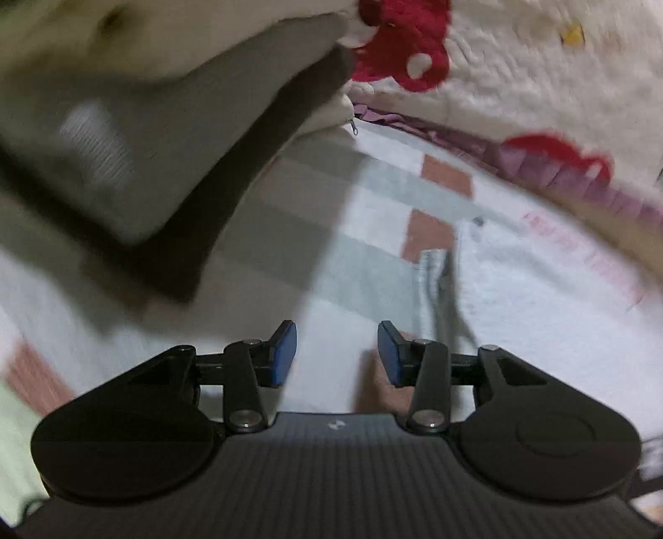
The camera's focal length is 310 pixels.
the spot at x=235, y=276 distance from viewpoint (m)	0.183
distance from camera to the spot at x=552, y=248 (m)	0.295
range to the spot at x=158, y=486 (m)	0.038
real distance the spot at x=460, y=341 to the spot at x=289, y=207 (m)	0.155
